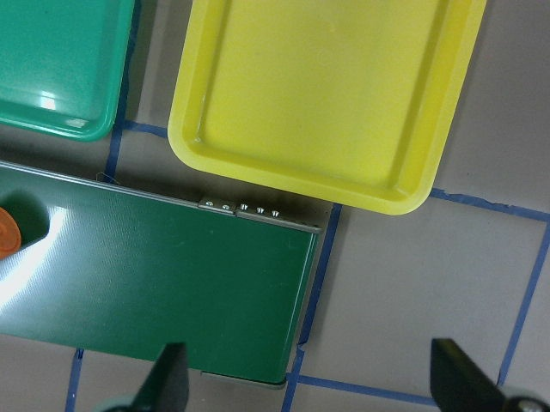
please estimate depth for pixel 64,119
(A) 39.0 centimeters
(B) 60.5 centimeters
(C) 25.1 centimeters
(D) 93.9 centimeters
(A) 39.0 centimeters
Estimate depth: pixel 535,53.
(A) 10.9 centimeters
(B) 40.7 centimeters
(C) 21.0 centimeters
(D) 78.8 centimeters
(B) 40.7 centimeters
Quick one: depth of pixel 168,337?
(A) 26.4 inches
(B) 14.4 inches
(B) 14.4 inches
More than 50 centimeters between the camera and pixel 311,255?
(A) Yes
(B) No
(B) No
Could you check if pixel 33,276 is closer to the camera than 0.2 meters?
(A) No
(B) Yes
(A) No
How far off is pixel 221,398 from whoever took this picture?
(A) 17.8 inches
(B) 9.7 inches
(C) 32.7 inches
(A) 17.8 inches
